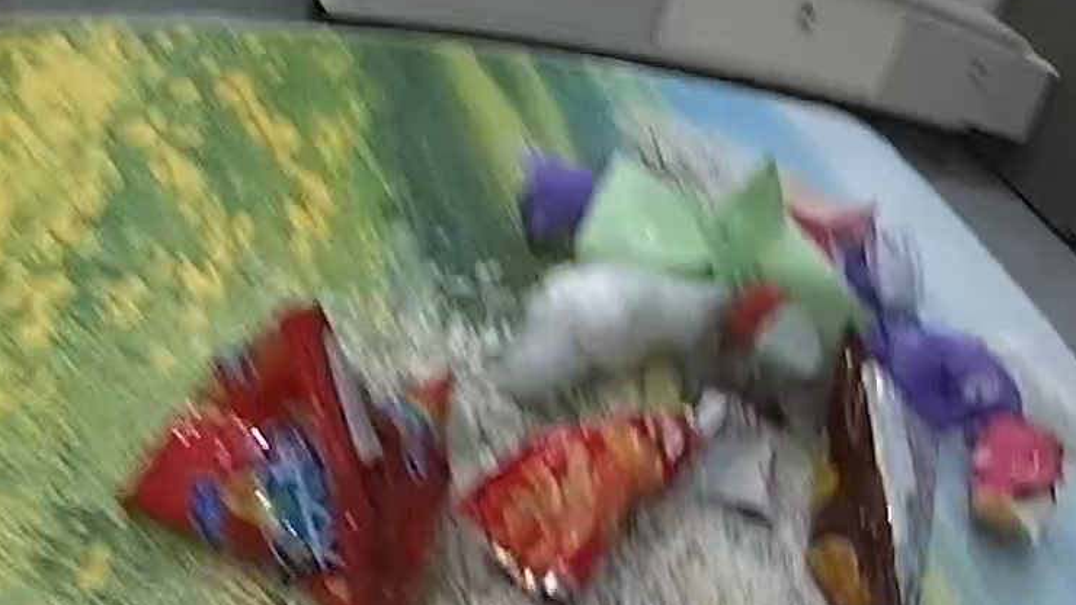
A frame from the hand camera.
Query: Imagine someone sliding the brown wrapper at column 865, row 502 over to the red snack bag at column 295, row 471. Right or left, in the image?
Result: Left
Query: With the red snack bag at column 295, row 471 as the goal, is the required motion of the orange-red wrapper at column 575, row 496 to the left or to the right in the image?
Result: Left
Query: Does the orange-red wrapper at column 575, row 496 come in wider than 24 mm?
Result: Yes
